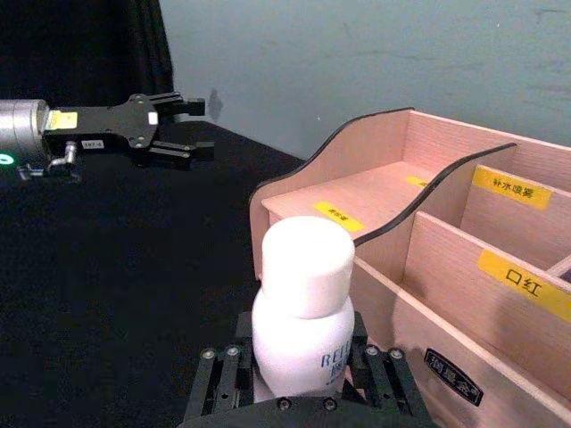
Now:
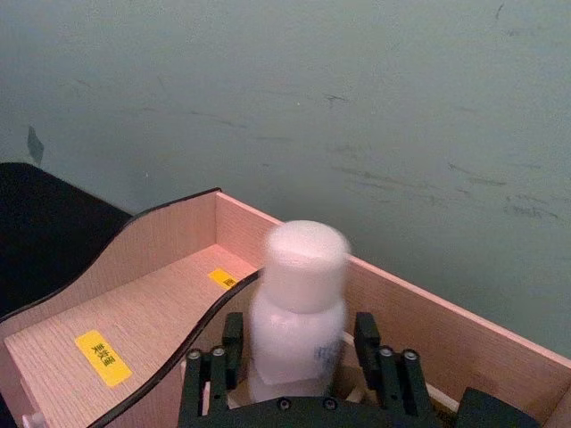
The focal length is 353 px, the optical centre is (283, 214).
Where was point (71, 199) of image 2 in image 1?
[247, 145]
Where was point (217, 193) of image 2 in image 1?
[410, 111]
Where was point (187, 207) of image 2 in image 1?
[387, 120]
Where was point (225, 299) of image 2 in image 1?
[451, 168]
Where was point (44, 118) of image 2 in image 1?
[227, 79]
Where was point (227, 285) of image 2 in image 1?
[423, 186]
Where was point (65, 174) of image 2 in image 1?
[238, 127]
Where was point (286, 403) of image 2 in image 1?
on the gripper
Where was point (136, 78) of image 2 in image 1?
[321, 28]
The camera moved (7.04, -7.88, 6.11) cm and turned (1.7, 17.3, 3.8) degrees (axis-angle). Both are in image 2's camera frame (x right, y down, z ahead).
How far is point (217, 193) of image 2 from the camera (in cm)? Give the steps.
Same point in image 1: (410, 111)
Lens distortion: small
Without the rotation = (410, 111) rotated by (-1.7, -17.3, -3.8) degrees = (292, 123)
Shift in x = 292 - 217 = 75 px
Pixels from centre = 292 - 283 = 9 px
Depth = (focal length * move right - pixels from centre * move ahead) / shift = (353 * 7.04 - 9 * 6.11) / 75 = (2485.12 - 54.99) / 75 = 2430.13 / 75 = 32.4 cm
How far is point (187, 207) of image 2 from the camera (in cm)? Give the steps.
Same point in image 1: (387, 120)
Lens distortion: small
Without the rotation = (387, 120) rotated by (-1.7, -17.3, -3.8) degrees = (272, 132)
Shift in x = 272 - 187 = 85 px
Pixels from centre = 272 - 283 = -11 px
Depth = (focal length * move right - pixels from centre * move ahead) / shift = (353 * 7.04 - (-11) * 6.11) / 85 = (2485.12 - (-67.21)) / 85 = 2552.33 / 85 = 30.0 cm
